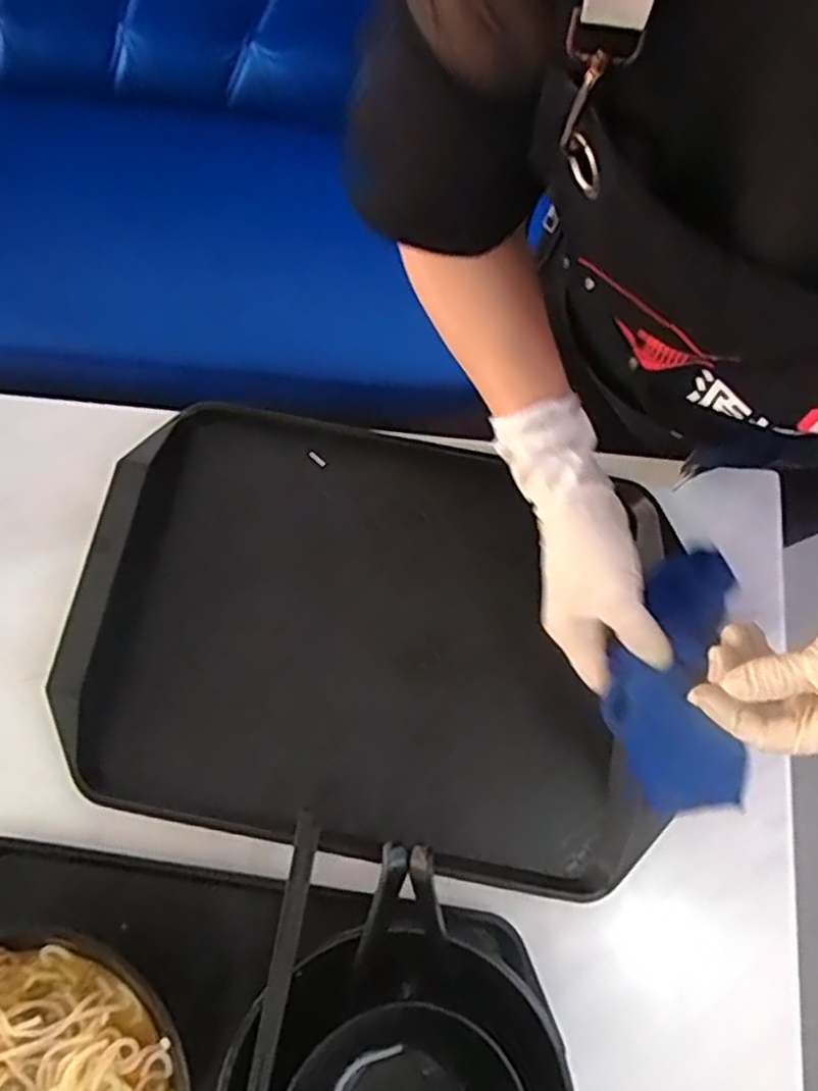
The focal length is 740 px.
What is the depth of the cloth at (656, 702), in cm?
44.5
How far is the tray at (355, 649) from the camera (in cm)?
53.0
